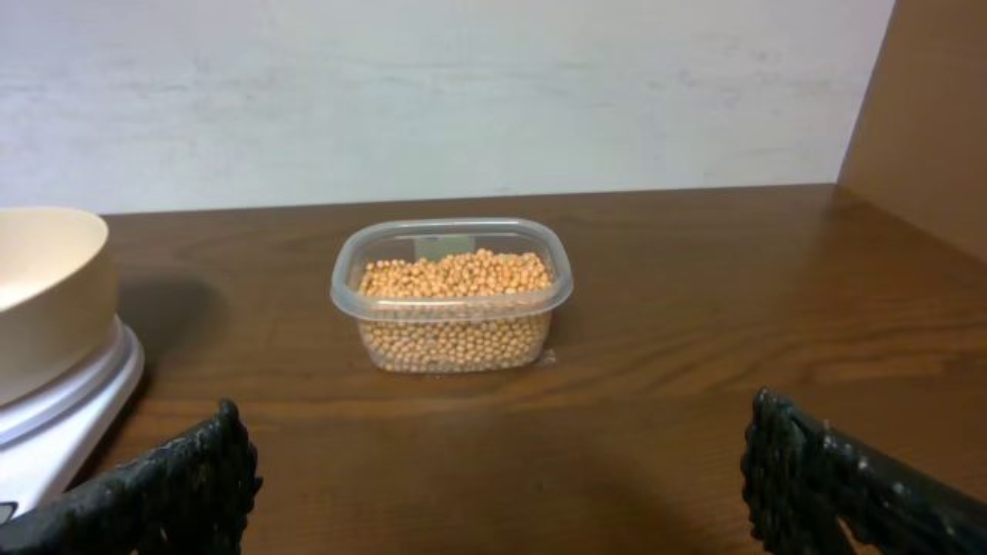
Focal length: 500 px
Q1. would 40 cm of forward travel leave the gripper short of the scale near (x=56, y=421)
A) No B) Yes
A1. A

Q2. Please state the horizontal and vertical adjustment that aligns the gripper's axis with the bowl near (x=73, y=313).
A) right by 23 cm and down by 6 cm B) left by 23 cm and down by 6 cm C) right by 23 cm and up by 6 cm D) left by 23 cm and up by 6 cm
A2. B

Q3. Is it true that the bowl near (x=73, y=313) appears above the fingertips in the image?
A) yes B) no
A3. A

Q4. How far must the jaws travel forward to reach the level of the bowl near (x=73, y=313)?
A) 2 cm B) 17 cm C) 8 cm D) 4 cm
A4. B

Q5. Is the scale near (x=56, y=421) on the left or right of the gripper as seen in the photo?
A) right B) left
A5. B

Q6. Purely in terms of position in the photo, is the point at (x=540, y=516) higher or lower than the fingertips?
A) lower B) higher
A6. A

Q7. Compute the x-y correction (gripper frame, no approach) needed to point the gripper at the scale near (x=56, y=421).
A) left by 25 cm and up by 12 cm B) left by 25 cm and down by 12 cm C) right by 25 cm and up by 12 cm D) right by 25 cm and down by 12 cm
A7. B

